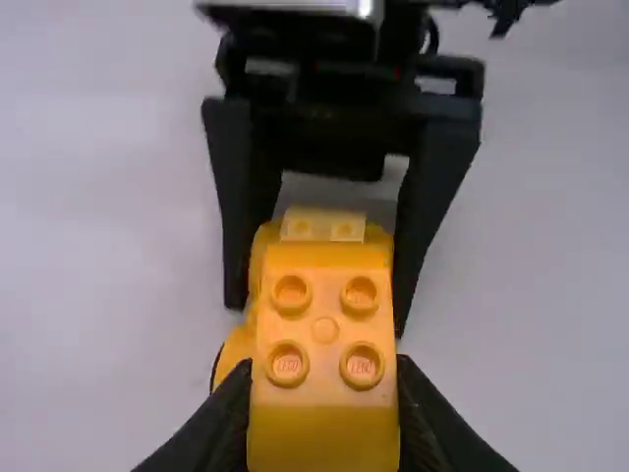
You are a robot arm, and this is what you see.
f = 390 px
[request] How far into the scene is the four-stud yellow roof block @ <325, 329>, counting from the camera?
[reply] 9.1 cm
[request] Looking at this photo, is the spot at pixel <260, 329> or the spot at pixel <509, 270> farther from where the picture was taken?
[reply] The spot at pixel <509, 270>
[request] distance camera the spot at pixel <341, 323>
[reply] 9.2 cm
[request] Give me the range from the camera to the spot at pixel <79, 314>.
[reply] 17.2 cm
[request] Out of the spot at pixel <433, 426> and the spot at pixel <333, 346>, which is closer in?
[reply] The spot at pixel <433, 426>
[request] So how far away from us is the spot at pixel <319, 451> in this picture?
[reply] 8.1 cm
